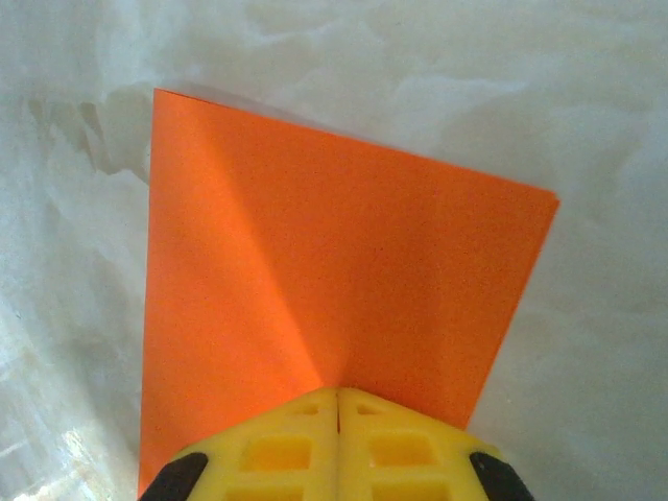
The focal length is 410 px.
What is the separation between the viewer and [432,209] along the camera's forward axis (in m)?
0.073

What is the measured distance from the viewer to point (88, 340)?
0.521 feet

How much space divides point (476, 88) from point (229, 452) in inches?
2.79

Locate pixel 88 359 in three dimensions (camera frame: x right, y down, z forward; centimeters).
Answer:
(-9.8, 4.2, 16.2)

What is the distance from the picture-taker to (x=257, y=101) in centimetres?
9.1

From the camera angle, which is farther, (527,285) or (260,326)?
(260,326)

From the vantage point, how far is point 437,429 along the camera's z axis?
71 millimetres

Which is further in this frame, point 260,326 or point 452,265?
point 260,326

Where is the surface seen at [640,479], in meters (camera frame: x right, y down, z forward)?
(0.048, 0.035, 0.064)

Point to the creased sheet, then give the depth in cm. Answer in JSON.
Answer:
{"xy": [344, 252], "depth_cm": 8.5}

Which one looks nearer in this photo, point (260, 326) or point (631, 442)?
point (631, 442)

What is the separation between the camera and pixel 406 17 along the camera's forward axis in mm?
70

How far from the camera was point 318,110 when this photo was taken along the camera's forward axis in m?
0.083

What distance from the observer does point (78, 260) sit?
151mm

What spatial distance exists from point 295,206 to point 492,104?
0.142ft

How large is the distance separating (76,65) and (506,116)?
131mm

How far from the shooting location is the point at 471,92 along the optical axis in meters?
0.067

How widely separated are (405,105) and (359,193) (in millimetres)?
18
